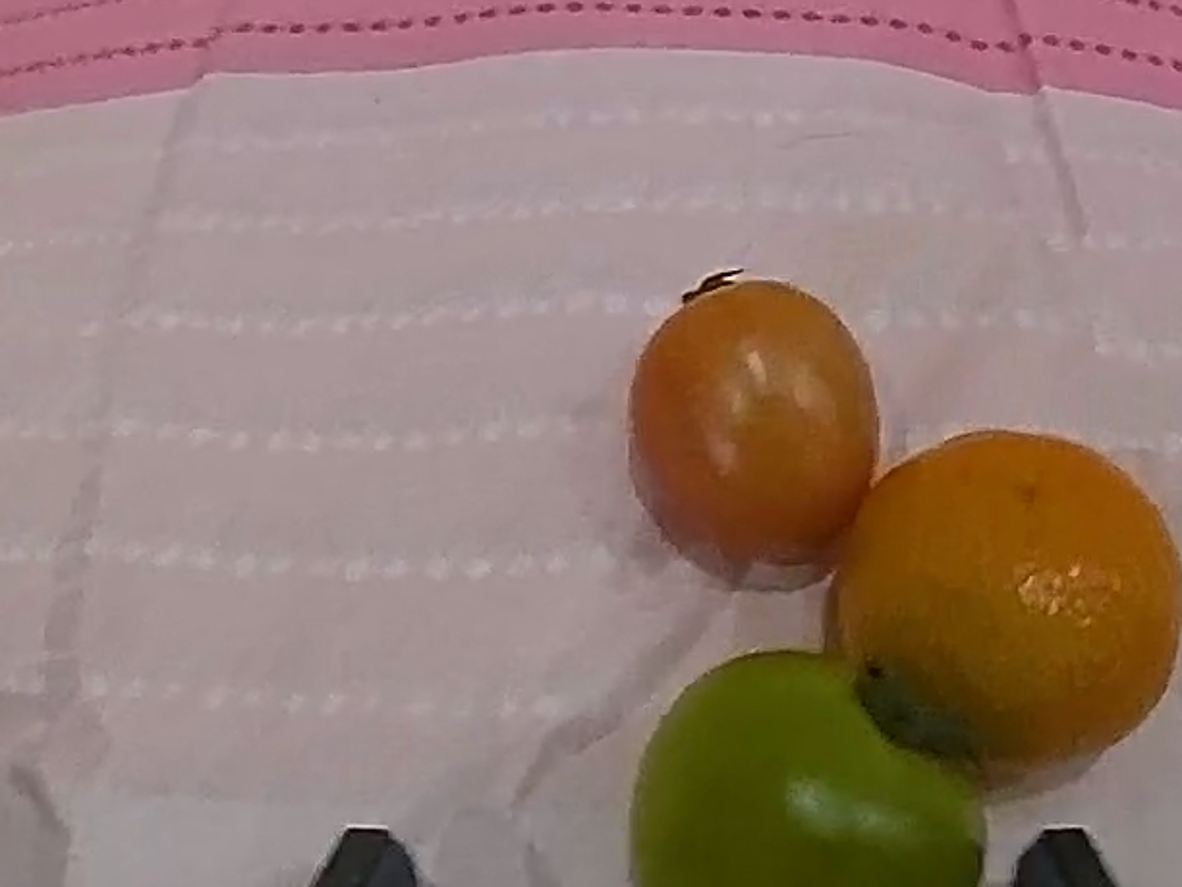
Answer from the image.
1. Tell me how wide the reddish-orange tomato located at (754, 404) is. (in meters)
0.03 m
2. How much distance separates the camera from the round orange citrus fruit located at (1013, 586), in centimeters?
12 cm
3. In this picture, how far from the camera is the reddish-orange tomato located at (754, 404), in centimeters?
13 cm
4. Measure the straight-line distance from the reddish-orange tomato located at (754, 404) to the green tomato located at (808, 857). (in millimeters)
52 mm
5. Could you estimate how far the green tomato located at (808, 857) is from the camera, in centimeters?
11 cm
